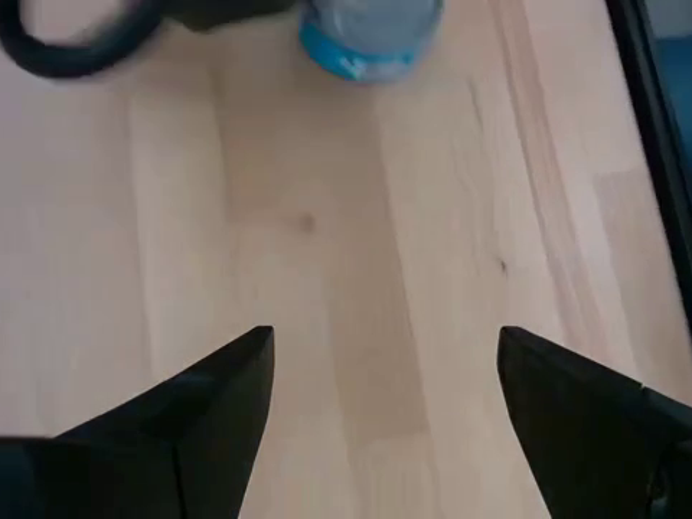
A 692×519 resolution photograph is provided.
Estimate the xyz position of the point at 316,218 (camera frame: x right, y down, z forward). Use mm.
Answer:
(-17, -24, 270)

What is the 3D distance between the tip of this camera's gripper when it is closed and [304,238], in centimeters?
16.4

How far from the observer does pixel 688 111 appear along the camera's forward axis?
522mm

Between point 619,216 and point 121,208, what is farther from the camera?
point 619,216

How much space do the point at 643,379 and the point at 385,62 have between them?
25.1cm

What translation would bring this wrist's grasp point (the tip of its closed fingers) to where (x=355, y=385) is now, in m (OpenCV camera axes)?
(-0.006, 0.049, 0.148)

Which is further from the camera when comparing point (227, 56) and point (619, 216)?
point (619, 216)

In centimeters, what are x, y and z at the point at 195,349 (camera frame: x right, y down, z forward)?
(-8.0, 4.8, 24.6)

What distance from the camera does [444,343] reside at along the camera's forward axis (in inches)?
10.62

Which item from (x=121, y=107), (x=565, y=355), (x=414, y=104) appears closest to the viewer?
(x=565, y=355)

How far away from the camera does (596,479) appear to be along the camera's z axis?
0.237ft

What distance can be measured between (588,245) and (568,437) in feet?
0.825

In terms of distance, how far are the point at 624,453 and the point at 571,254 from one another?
0.828ft

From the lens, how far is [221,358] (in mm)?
82

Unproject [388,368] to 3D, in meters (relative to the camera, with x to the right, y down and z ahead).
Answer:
(0.024, 0.061, 0.262)

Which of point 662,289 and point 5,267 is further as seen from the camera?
point 662,289

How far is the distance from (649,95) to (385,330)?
0.249 m

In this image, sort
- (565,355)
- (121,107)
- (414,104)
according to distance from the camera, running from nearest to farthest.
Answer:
(565,355), (121,107), (414,104)

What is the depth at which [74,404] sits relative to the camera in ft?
0.760

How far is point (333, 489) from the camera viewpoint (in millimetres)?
246

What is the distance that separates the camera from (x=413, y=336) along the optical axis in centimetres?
26.7

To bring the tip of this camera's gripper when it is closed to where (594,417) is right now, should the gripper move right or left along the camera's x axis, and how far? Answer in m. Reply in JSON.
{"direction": "right", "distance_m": 0.028}

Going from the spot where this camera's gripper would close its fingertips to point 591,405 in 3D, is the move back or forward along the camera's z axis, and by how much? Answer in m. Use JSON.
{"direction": "back", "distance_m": 0.037}

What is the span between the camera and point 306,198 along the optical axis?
271mm

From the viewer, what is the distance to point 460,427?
263mm

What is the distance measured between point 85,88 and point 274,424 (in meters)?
0.213

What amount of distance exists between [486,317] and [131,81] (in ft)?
0.809
